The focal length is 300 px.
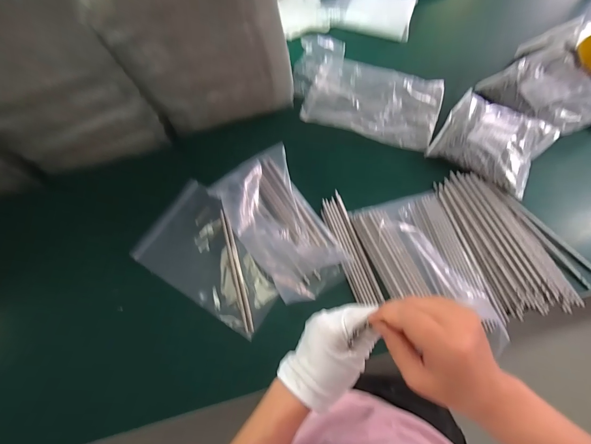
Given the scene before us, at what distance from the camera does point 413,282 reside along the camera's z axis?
53.0 cm

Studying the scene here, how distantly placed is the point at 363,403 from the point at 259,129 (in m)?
0.59

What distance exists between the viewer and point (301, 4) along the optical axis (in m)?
0.82

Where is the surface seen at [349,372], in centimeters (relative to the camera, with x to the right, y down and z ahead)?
(5.2, 14.5, 28.9)

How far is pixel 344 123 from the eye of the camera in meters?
0.68

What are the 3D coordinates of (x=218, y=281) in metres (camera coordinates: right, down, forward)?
(-0.150, 0.116, 0.581)

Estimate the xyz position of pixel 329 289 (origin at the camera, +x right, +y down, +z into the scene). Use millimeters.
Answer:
(63, 124, 548)

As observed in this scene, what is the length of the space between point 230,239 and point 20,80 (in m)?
0.41

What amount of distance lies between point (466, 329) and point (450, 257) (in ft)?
1.18

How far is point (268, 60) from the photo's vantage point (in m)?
0.57

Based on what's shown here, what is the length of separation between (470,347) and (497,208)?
1.474 feet

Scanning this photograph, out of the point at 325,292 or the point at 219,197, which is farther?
the point at 219,197

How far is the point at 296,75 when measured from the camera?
0.72 m

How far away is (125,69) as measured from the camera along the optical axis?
50.6 cm

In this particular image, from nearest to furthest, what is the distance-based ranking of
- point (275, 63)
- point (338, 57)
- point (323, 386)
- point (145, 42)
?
point (323, 386) < point (145, 42) < point (275, 63) < point (338, 57)

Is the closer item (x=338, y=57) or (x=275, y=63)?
(x=275, y=63)

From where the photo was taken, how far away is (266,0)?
0.48 metres

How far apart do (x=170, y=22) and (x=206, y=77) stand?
11.8 cm

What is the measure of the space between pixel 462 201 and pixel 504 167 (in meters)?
0.10

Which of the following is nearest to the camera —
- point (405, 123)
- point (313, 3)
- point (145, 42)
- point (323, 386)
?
point (323, 386)

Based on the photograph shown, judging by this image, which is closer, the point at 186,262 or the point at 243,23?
the point at 243,23

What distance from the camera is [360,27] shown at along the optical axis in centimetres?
76.1

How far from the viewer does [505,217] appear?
559mm
